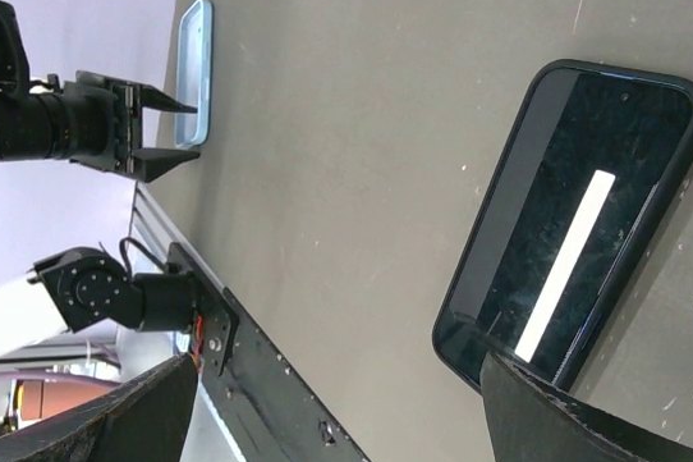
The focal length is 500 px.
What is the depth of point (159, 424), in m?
0.118
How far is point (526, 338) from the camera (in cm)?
22.3
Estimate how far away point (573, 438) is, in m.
0.090
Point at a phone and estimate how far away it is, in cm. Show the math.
Position in the image: (576, 231)
Endpoints: (488, 187), (637, 262)
Apparent span = √((637 - 488)² + (262 - 187)²) = 167 px
Physical span ≈ 7.5 cm
Distance = focal length × physical span / apparent span = 500 × 7.5 / 167 = 22.5 cm
